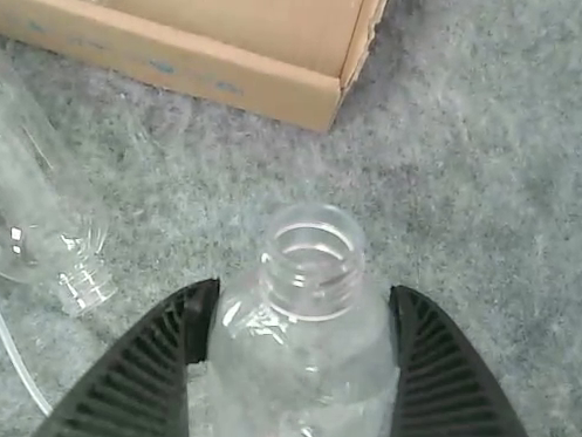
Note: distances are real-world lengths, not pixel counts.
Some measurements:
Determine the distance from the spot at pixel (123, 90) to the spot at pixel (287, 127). 71 millimeters
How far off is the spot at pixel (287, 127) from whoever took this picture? 220 millimeters
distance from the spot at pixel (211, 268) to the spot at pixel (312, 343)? 98 millimeters
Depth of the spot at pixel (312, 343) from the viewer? 123 millimeters
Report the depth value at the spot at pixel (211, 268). 213 millimeters
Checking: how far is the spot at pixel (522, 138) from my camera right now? 222 millimeters
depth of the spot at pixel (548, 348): 209 millimeters
